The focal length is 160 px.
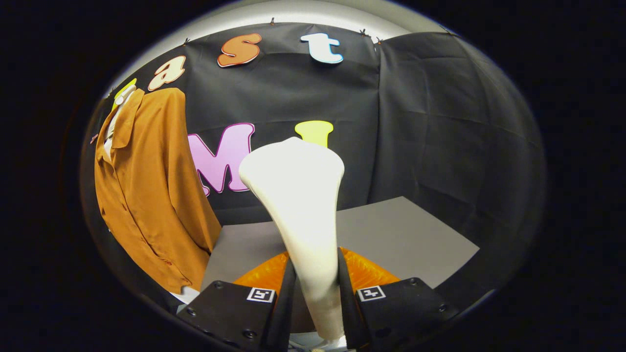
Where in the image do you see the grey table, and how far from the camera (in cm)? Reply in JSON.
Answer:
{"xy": [415, 234], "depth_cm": 29.4}

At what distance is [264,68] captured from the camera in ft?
1.60

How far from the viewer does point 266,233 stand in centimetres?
33.2

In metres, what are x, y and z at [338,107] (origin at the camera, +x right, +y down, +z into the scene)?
(0.099, -0.401, 0.669)

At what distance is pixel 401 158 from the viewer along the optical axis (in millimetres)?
733

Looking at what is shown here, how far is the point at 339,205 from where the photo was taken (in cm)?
87.8

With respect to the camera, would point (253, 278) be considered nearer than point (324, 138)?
Yes

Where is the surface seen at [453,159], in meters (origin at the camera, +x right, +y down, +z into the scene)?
(0.591, -0.115, 0.501)

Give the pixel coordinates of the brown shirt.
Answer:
[151, 195]

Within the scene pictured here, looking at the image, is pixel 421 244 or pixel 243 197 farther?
pixel 243 197

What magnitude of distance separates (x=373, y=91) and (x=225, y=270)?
1.00 meters

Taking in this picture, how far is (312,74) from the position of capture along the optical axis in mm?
561

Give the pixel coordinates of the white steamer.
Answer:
[298,195]

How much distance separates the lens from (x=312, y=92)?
0.60 metres

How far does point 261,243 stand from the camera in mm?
298

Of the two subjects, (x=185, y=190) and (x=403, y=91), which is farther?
(x=403, y=91)

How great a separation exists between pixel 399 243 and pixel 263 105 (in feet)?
2.28

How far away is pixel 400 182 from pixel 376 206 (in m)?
0.45

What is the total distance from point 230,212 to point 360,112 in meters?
0.85

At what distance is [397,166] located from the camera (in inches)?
30.14
